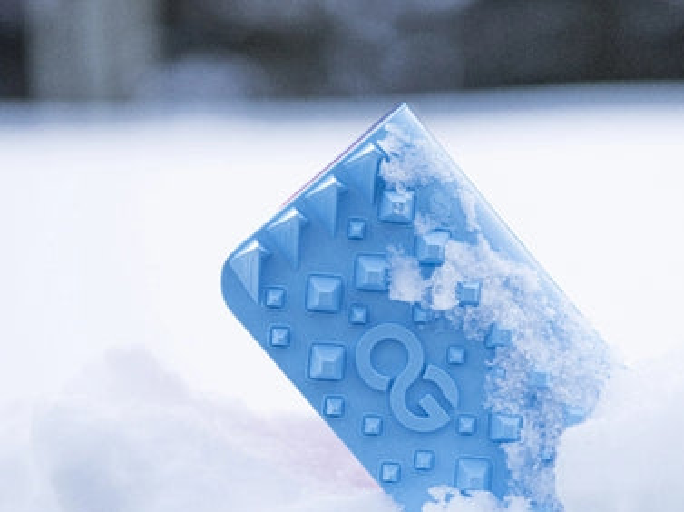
What's the blue plastic case at pixel (418, 324)'s width? Round it.
Around 6 cm across.

